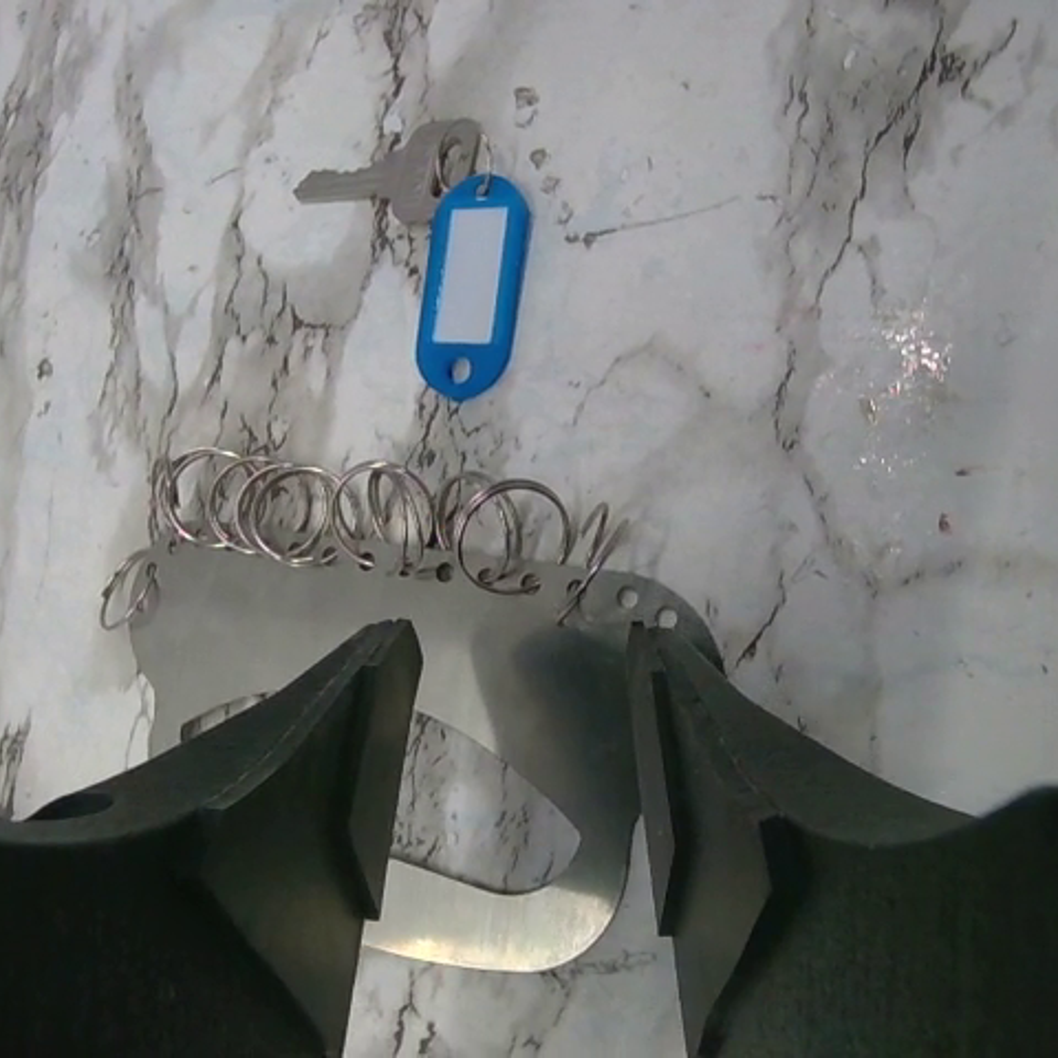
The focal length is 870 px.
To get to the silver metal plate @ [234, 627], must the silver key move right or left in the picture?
left
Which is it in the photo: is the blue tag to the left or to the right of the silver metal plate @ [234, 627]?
right
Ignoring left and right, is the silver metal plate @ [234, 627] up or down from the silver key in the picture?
down
